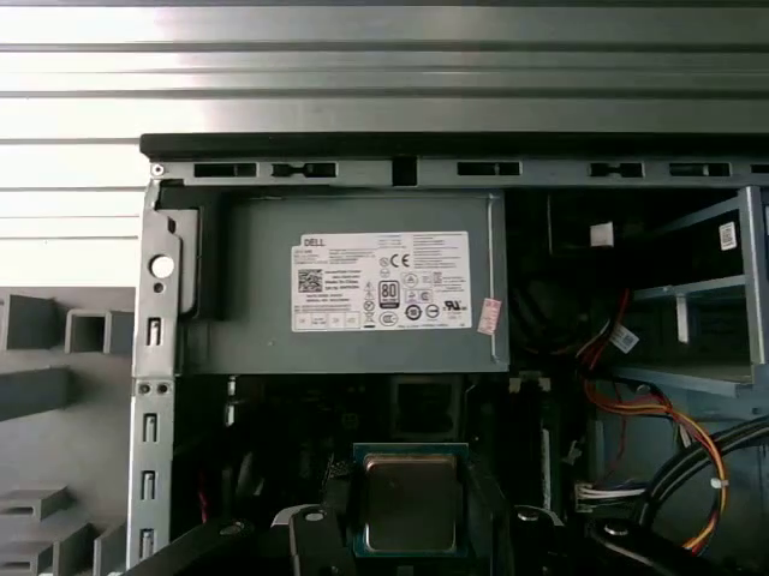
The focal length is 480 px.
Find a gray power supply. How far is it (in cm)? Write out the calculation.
Pixel: (362, 289)
Opposite edges: (227, 283), (505, 281)
Size in the image = √((505 - 227)² + (283 - 281)²) = 278 px
True size ≈ 12.1 cm
Depth = focal length · true size / size in the image = 480 · 12.1 / 278 = 20.9 cm
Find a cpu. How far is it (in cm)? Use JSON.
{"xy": [411, 502], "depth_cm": 14.8}
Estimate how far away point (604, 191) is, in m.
0.208
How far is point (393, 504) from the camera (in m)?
0.149
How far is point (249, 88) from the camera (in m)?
0.379
